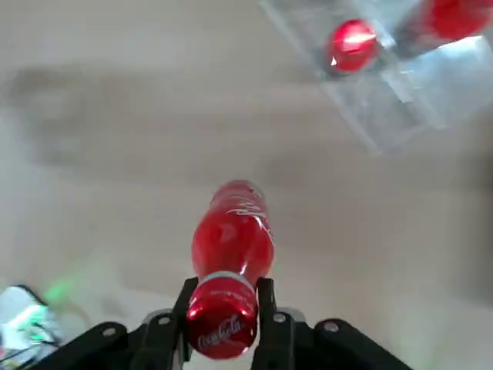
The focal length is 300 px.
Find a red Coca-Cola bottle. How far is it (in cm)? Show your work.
Pixel: (233, 243)
Edges: (194, 267), (266, 272)
Size in the image = √((266 - 194)² + (272 - 267)²) = 72 px
True size ≈ 3.9 cm
Depth = focal length · true size / size in the image = 300 · 3.9 / 72 = 16.2 cm
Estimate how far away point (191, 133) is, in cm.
56.7
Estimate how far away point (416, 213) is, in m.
0.485
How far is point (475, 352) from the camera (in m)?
0.530
